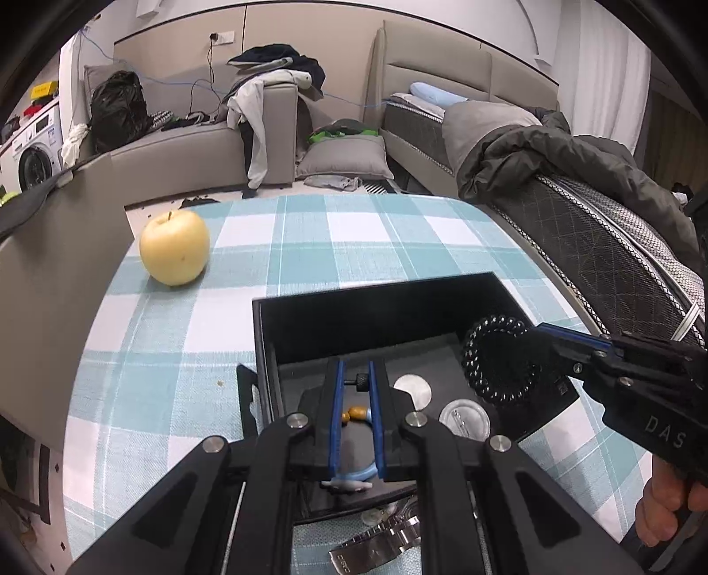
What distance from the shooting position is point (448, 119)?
0.77m

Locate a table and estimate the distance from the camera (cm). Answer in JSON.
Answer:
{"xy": [336, 248], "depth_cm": 30.9}

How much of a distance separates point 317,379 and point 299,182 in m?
1.27

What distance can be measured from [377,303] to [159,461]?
19.1cm

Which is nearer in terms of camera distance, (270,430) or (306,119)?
(270,430)

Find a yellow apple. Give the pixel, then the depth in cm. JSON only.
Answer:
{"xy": [175, 247], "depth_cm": 20.0}

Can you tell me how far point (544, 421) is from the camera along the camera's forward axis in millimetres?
113

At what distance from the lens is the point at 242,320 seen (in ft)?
0.73

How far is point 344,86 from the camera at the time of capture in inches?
53.82

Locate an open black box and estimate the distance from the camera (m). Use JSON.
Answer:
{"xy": [376, 305], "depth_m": 0.177}

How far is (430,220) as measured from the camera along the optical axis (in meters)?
0.39

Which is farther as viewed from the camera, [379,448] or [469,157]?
[469,157]

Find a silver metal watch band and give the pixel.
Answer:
(376,549)

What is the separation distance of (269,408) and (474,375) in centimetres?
10.1

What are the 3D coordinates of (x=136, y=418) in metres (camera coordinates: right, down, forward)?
(-0.165, 0.089, 0.143)

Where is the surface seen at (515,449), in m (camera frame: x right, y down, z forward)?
(0.047, 0.043, 0.060)

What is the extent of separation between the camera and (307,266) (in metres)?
0.28

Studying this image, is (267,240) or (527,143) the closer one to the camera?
(267,240)

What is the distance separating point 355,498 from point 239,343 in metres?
0.15

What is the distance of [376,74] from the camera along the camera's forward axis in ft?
4.14

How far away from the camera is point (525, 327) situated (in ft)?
0.43
